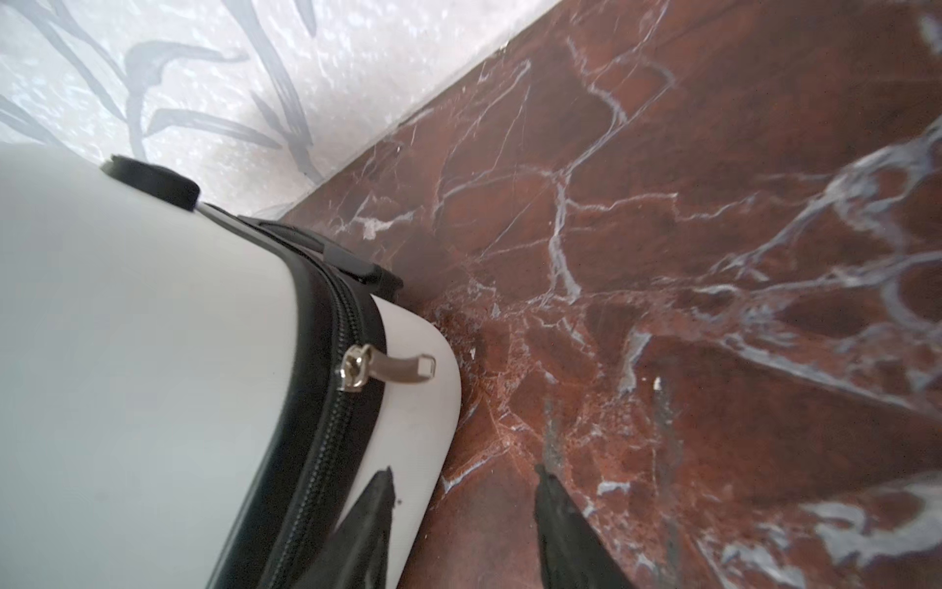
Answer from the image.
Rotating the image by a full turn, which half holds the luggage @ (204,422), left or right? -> Left.
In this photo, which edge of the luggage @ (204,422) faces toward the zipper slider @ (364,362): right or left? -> Right.
